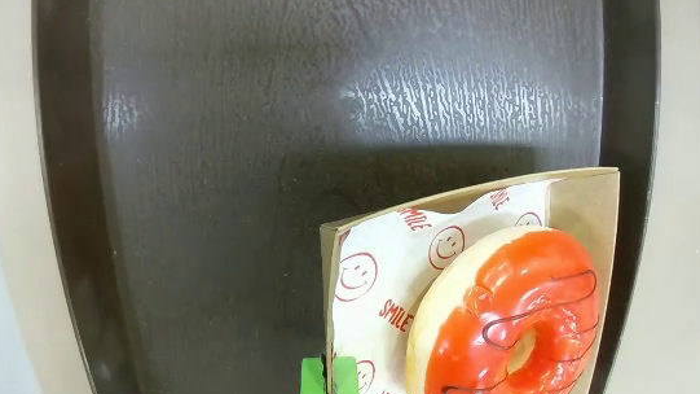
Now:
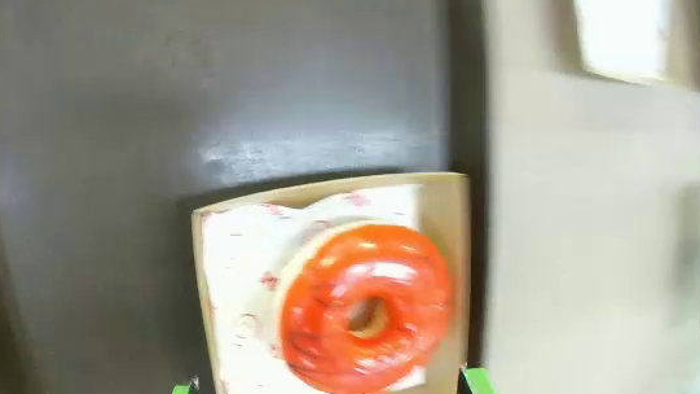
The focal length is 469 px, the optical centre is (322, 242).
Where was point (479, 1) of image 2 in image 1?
out of view
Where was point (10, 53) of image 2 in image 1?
out of view
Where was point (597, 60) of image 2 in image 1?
out of view
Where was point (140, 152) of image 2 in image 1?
[265, 81]
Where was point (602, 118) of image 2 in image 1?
out of view
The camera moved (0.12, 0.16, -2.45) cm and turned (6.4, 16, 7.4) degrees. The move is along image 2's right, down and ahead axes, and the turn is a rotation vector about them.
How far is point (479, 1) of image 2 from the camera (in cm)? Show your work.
In image 1: out of view, so can't triangulate
Depth by eye: about 21.8 cm
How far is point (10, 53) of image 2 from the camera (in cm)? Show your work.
In image 1: out of view, so can't triangulate
Depth by eye: about 18.5 cm
